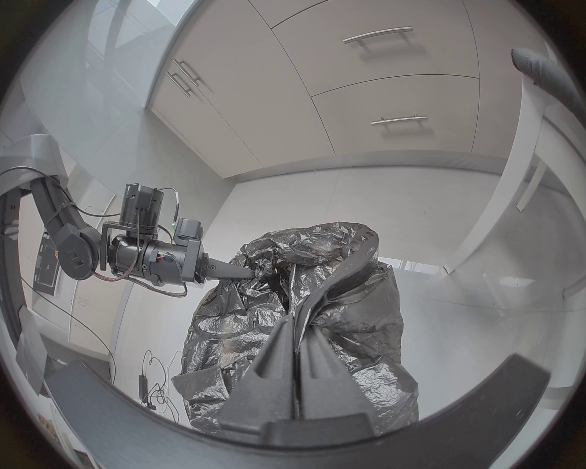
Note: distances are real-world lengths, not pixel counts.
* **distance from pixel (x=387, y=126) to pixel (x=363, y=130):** 0.074 meters
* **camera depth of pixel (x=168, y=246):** 0.174 meters
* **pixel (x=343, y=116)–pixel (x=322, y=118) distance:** 0.065 meters
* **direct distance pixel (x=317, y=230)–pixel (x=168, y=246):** 0.196 meters
